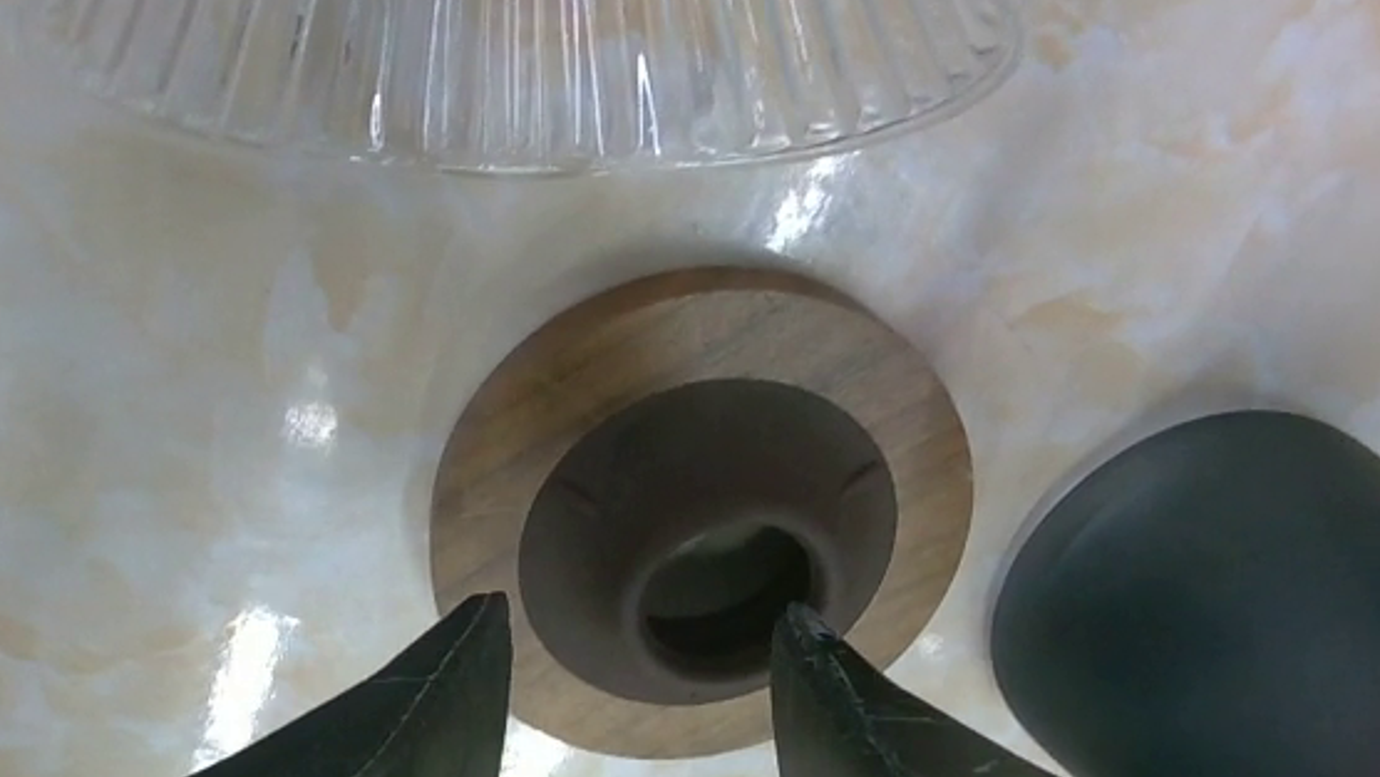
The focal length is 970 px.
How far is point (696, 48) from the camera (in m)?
0.143
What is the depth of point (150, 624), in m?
0.177
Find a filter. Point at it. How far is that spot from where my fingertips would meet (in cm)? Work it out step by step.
Where the fingertips would meet: at (634, 628), depth ≈ 14.9 cm
Filter: at (492, 40), depth ≈ 13.8 cm
Forward = object depth - fingertip depth = 13.8 - 14.9 = -1.1 cm
Right of the fingertips ≈ -2.0 cm
Down from the fingertips ≈ -8.5 cm
Straight-line distance = sqrt(forward^2 + right^2 + down^2) = sqrt((-1.1)^2 + (-2.0)^2 + (-8.5)^2) = 8.8 cm
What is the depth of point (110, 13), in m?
0.128
